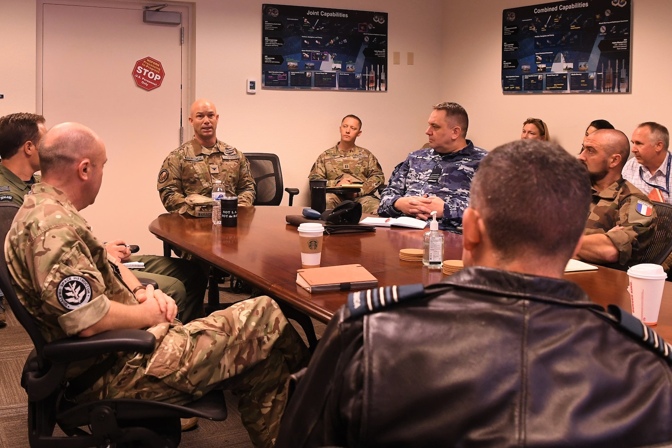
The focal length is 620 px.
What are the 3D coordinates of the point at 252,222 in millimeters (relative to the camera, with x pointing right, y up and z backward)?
(-469, 6, -3473)

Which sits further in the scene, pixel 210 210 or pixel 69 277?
pixel 210 210

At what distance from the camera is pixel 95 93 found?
227 inches

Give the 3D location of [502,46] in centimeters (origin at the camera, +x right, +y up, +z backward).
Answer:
(169, 181, -631)

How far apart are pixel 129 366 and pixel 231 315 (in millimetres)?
326

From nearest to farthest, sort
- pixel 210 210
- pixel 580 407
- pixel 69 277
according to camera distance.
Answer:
pixel 580 407, pixel 69 277, pixel 210 210

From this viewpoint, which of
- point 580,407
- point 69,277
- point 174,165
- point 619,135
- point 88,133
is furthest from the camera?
point 174,165

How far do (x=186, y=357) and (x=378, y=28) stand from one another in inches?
222

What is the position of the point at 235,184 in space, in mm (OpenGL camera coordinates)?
(-774, 302, -4766)

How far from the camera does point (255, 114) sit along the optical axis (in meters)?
6.24

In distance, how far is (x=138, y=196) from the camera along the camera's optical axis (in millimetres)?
5992

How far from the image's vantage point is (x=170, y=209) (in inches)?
166

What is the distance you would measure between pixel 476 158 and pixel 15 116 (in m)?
2.89

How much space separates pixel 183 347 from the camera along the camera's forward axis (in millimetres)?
1769

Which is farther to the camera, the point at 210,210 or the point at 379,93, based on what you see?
the point at 379,93

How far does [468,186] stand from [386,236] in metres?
0.99

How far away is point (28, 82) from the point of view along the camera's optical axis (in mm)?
5395

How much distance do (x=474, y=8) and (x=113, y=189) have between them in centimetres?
417

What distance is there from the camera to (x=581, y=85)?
18.3ft

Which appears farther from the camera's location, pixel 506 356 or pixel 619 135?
pixel 619 135

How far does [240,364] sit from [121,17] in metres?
4.90

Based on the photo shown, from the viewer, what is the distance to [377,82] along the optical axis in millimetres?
6785

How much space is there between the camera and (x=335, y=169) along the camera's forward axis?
636 cm
